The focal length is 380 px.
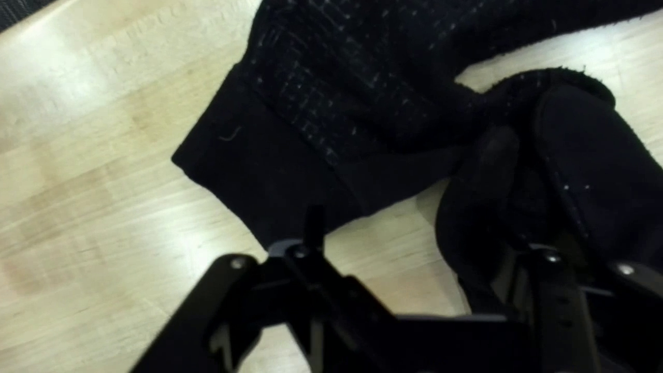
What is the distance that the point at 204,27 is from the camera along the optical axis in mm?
170

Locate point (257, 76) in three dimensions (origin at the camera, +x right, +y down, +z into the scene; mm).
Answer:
(-30, -44, 153)

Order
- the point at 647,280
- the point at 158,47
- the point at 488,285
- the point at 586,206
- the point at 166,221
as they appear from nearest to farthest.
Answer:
1. the point at 647,280
2. the point at 586,206
3. the point at 488,285
4. the point at 158,47
5. the point at 166,221

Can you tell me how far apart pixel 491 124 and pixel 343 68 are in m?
0.06

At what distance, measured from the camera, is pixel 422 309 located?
0.20m

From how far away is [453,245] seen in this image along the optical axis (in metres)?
0.15

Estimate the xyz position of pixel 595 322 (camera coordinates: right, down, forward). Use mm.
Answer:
(79, 41, 114)

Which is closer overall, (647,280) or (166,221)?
(647,280)

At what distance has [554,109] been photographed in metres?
0.14

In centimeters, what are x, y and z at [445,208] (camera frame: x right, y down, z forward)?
(4.4, 0.9, 14.9)

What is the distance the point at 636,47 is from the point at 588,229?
79 millimetres

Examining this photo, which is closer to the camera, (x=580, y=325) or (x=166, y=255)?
(x=580, y=325)

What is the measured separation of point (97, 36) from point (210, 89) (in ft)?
0.19

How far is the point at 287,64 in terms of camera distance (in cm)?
15.3

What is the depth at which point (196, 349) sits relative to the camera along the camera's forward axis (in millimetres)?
81

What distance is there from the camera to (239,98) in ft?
0.52

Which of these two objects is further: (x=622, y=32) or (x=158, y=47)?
(x=158, y=47)

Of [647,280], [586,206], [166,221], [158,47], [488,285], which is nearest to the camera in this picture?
[647,280]

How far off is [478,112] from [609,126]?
4.6cm

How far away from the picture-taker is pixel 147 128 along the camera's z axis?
0.616 ft

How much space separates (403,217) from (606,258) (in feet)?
0.26

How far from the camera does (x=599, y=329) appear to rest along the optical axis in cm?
11.5

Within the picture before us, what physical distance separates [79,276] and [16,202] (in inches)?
2.08
